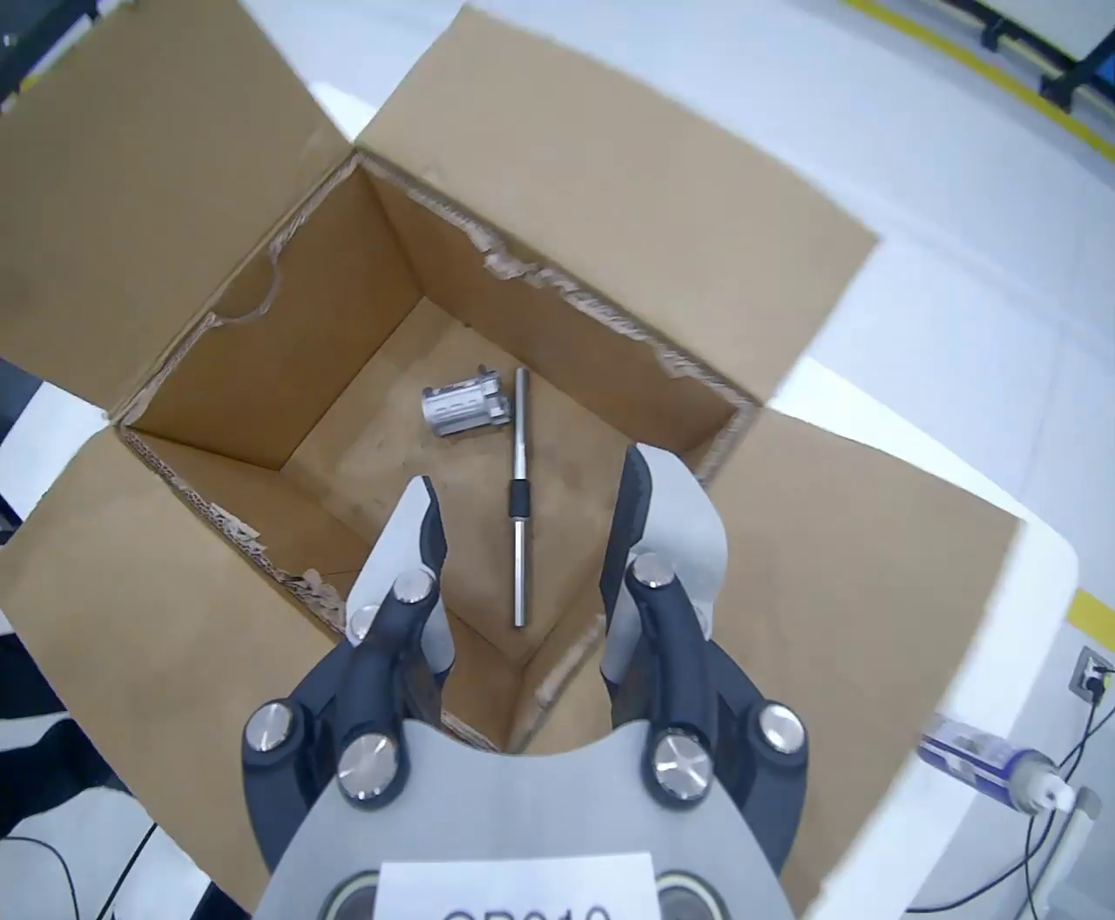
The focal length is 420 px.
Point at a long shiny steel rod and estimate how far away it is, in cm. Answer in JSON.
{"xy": [520, 493], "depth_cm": 36.1}
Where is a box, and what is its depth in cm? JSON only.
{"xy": [257, 288], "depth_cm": 26.9}
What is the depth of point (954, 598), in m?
0.180
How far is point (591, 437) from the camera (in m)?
0.387
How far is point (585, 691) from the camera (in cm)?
20.1
